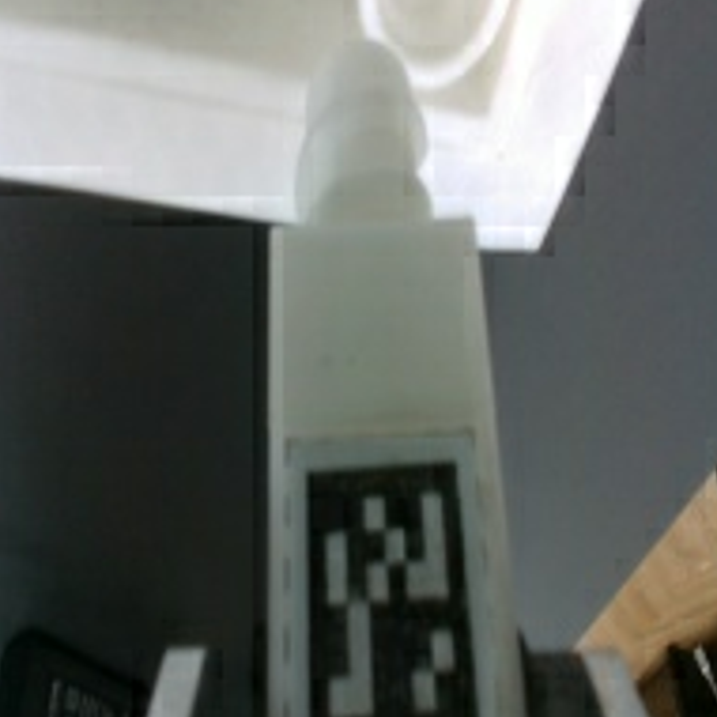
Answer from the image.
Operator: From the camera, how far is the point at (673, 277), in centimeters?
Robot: 22.5
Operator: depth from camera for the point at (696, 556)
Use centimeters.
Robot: 209.3
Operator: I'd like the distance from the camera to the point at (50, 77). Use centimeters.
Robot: 13.2
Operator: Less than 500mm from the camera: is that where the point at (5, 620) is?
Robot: yes
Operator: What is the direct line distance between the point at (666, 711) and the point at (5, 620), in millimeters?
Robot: 2659
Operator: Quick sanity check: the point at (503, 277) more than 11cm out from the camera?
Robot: yes
